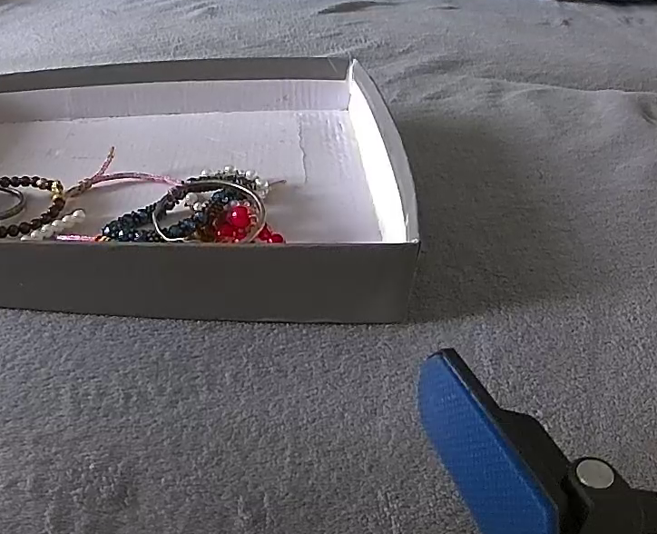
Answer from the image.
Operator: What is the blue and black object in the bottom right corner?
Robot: A gripper finger
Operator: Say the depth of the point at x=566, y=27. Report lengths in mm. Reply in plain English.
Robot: Maybe 616 mm.
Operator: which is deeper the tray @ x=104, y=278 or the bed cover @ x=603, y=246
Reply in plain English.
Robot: The bed cover, it's more distant.
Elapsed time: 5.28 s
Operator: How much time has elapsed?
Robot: 5.28 seconds
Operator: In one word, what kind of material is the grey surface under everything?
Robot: Fabric
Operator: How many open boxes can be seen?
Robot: There is one open box.
